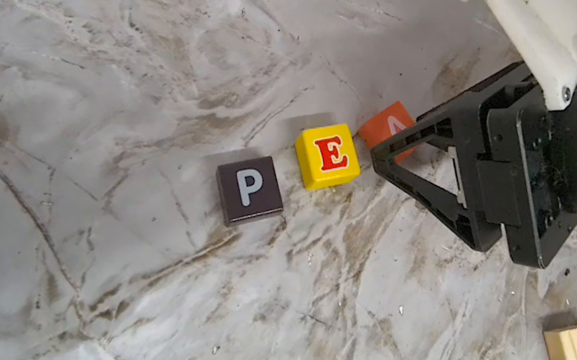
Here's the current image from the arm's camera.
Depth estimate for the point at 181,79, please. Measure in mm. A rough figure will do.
280
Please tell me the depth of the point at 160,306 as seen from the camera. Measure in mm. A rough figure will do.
252
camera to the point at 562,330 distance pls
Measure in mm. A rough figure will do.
288
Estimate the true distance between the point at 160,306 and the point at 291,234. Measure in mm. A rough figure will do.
74
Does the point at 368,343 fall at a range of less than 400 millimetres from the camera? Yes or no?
Yes.
